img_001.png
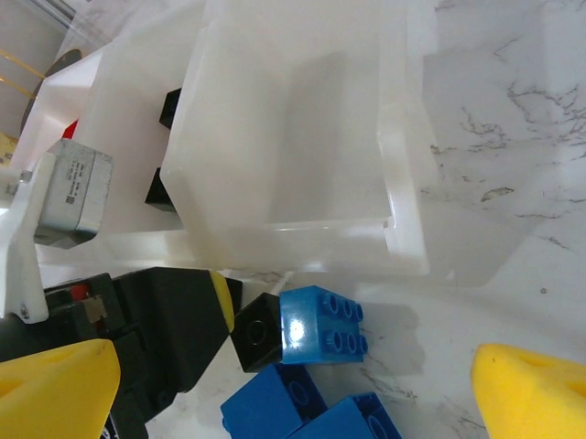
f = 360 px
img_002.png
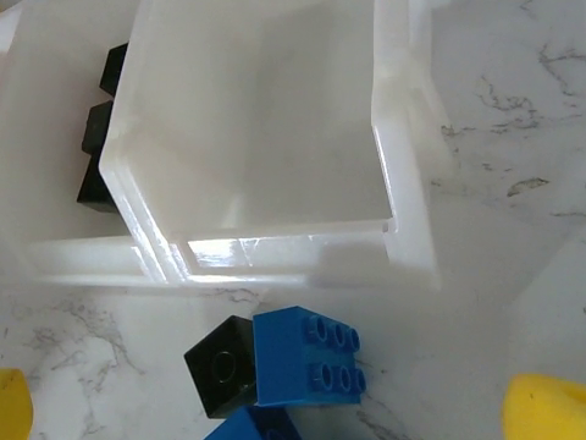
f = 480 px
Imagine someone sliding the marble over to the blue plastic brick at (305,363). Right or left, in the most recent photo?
left
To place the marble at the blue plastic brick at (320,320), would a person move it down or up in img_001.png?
down
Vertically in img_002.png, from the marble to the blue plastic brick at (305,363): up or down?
down
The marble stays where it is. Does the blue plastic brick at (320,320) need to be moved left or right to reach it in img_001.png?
right
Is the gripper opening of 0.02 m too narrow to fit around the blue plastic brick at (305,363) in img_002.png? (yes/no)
yes
